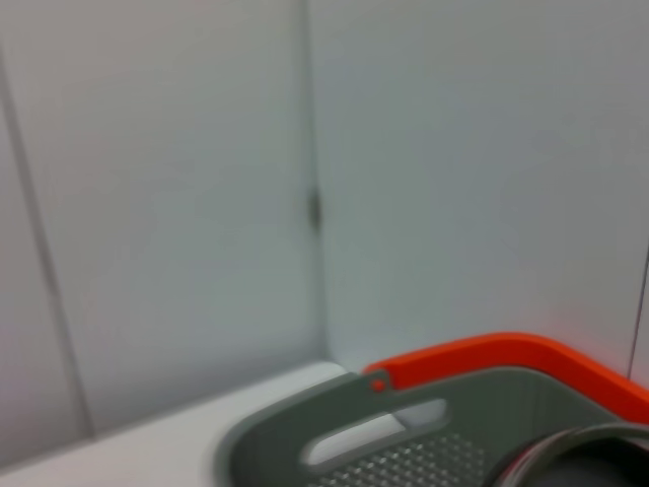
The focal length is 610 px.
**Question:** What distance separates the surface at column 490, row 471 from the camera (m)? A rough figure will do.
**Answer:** ~0.46 meters

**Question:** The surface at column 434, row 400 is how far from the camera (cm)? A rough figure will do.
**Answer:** ~43 centimeters

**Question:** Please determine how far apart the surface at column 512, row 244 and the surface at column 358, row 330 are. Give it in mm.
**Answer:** ~277 millimeters

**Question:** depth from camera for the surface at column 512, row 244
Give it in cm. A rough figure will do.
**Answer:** ~47 centimeters

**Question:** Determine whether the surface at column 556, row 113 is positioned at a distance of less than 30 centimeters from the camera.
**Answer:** no

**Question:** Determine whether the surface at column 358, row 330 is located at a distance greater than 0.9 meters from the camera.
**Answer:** no

